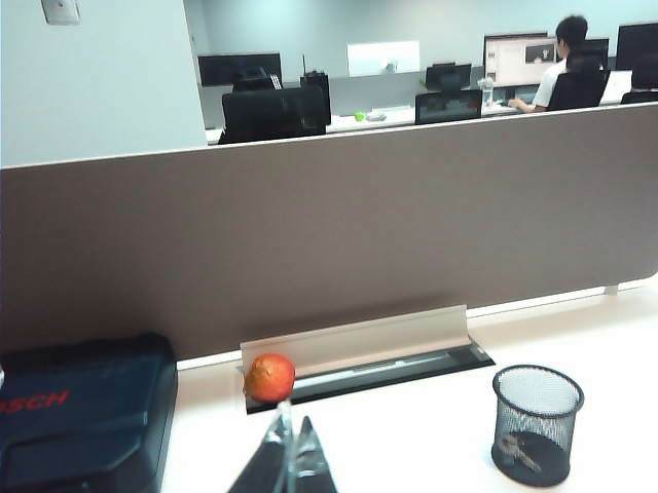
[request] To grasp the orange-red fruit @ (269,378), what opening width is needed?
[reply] Approximately 6.9cm.
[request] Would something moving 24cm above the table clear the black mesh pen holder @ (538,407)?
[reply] yep
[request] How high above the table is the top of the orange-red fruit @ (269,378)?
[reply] It reaches 4.9cm.
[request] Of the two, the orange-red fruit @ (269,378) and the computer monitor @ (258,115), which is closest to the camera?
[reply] I'd say the orange-red fruit.
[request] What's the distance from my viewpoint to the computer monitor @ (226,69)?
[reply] The computer monitor @ (226,69) sits about 358.0cm away.
